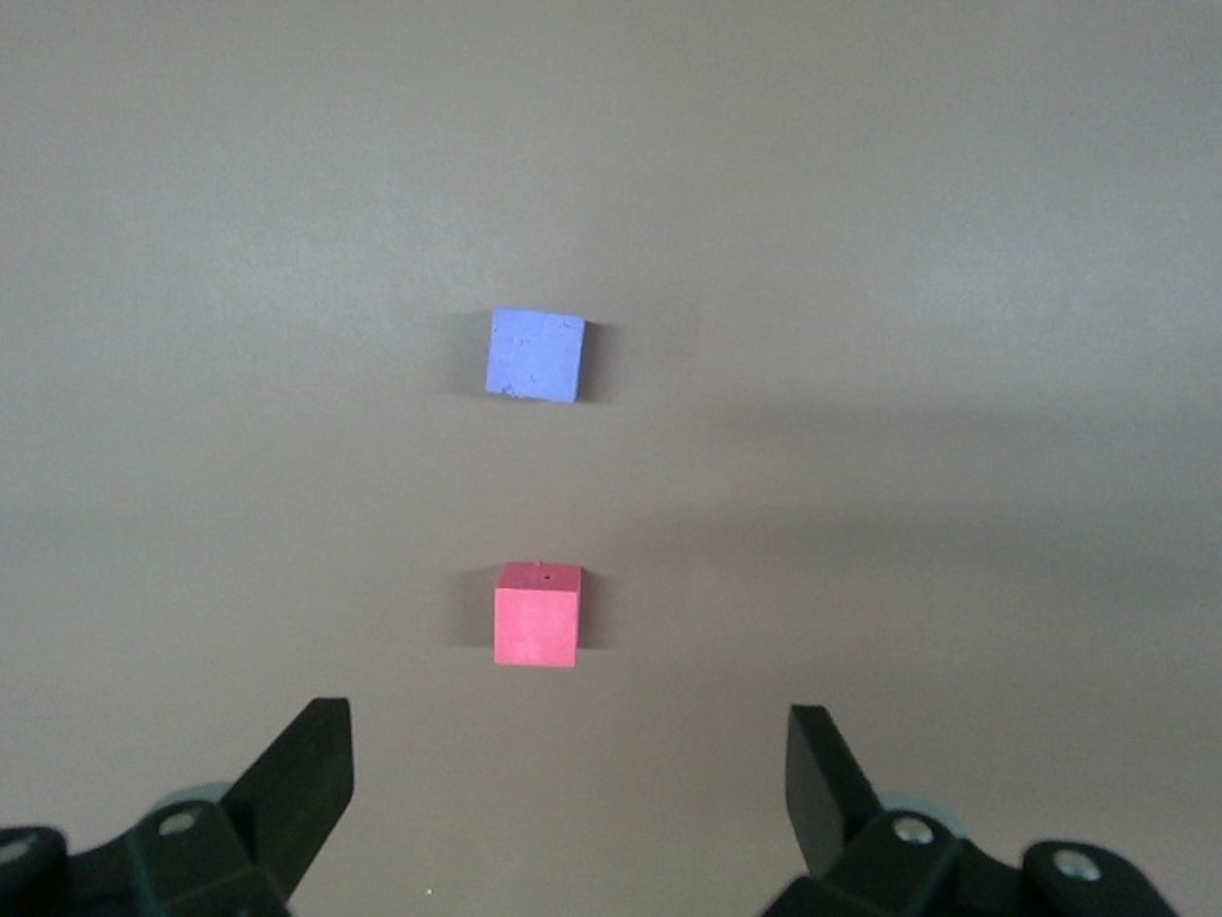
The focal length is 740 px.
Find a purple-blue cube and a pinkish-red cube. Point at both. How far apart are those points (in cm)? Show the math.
Purple-blue cube: pixel (537, 344), depth ≈ 50.3 cm
Pinkish-red cube: pixel (537, 593), depth ≈ 53.7 cm
Gap across the image ≈ 17.4 cm
Depth gap = 53.7 - 50.3 = 3.4 cm
Total distance = sqrt(gap across the image^2 + depth gap^2) = sqrt(17.4^2 + 3.4^2) = 17.7 cm
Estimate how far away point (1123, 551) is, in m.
0.60
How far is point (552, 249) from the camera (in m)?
0.55
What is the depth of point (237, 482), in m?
0.58
